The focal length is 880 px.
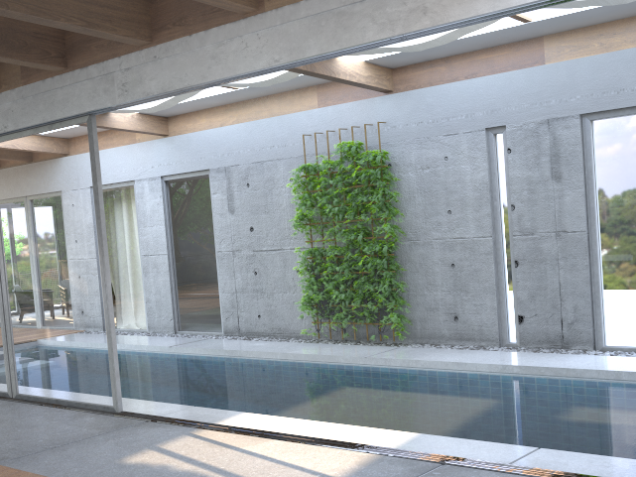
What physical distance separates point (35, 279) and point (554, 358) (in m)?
5.33

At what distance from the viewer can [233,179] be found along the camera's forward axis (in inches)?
497

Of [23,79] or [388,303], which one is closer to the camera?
[23,79]

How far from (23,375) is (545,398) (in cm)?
520

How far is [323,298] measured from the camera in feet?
37.5

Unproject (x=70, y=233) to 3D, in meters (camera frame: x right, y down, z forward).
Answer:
(-2.34, -0.05, 8.24)

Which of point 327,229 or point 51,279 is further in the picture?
point 327,229

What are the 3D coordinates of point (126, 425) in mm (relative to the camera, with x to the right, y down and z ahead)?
(-1638, 1604, 7403)

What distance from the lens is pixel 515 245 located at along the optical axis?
32.4 ft

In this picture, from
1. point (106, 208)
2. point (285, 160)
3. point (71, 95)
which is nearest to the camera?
point (71, 95)

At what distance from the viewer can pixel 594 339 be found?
942 centimetres

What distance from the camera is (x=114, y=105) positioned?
7.51 m

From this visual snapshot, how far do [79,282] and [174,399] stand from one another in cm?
155

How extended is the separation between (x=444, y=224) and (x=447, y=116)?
1252 millimetres

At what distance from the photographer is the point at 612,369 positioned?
8.29 metres

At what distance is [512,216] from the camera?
9875 mm

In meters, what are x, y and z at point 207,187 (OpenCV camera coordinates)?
(-1.64, -0.75, 13.08)

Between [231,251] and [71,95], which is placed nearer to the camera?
[71,95]

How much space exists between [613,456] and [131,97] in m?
4.60

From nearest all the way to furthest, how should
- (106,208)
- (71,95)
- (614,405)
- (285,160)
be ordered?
(614,405) → (71,95) → (285,160) → (106,208)

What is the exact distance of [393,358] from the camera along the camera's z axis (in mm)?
9834

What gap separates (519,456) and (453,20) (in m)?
2.77

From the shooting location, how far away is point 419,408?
298 inches
